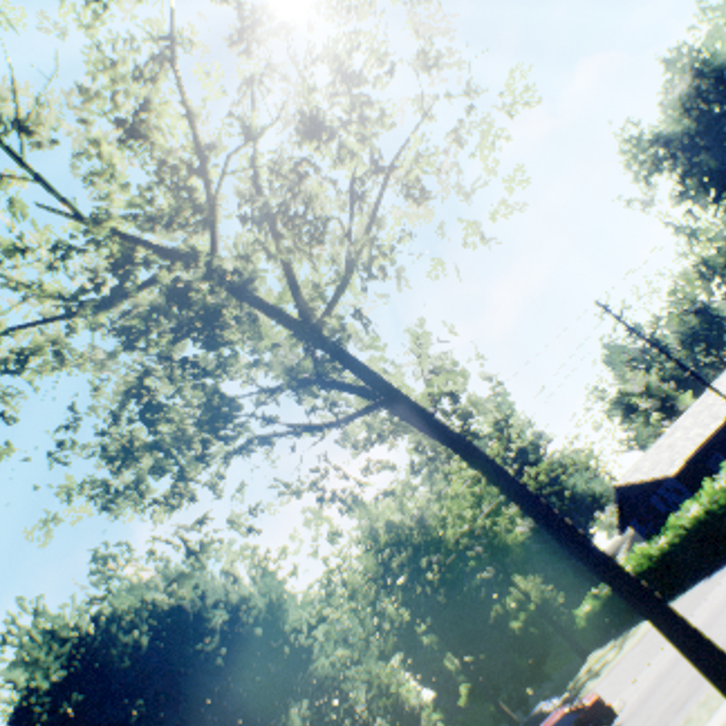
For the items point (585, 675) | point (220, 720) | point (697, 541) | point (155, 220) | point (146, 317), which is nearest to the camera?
point (155, 220)

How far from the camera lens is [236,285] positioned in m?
14.6

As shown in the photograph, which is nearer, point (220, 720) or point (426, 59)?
point (426, 59)

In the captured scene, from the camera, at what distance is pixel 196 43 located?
50.3 ft

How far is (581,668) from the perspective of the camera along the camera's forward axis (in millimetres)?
55312

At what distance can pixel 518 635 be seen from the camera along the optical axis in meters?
58.9

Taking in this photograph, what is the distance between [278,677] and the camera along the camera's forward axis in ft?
205

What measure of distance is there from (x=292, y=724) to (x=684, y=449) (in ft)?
114

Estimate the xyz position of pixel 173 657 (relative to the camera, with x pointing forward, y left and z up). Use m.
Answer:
(55.82, 14.82, -22.98)

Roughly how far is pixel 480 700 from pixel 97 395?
52.3 meters

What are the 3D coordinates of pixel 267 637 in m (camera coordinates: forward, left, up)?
(61.82, 8.28, -23.70)

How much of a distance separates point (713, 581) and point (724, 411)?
15.0 m

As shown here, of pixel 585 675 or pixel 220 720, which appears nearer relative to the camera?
pixel 585 675

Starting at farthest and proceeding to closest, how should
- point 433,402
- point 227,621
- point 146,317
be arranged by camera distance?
point 227,621 > point 433,402 > point 146,317

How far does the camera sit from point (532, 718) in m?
32.9

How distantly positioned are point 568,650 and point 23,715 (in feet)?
162

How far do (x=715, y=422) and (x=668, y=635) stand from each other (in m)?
33.2

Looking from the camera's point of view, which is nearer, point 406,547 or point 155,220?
point 155,220

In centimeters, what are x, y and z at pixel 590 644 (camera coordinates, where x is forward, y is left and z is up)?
(6228, -1974, -2445)

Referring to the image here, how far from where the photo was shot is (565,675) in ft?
209

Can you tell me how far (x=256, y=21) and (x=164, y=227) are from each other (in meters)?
4.44

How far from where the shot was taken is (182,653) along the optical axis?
5635 centimetres

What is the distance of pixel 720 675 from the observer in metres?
13.4
